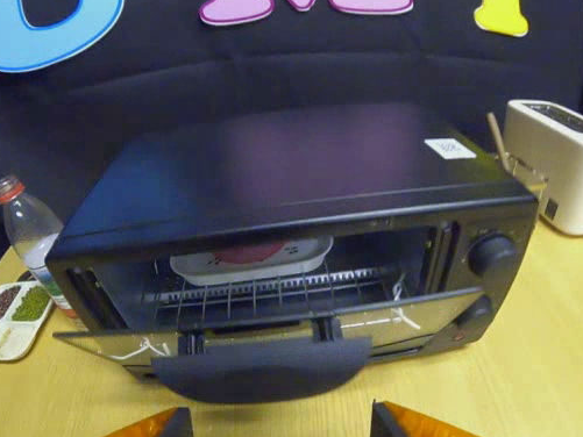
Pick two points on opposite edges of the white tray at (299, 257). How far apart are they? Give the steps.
Real size ≈ 13.4 cm
Edge pixels: (178, 273), (326, 253)
Size in the image = √((326 − 178)² + (273 − 253)²) = 149 px
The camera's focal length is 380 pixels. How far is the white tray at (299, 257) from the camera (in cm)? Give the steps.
Distance from the camera = focal length × real size ÷ size in the image = 380 × 13.4 ÷ 149 = 34.2 cm
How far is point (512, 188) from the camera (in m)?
0.21
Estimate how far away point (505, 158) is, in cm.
54.9
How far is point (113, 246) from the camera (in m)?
0.20
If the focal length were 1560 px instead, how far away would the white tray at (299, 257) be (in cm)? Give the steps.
Distance from the camera = focal length × real size ÷ size in the image = 1560 × 13.4 ÷ 149 = 140.3 cm
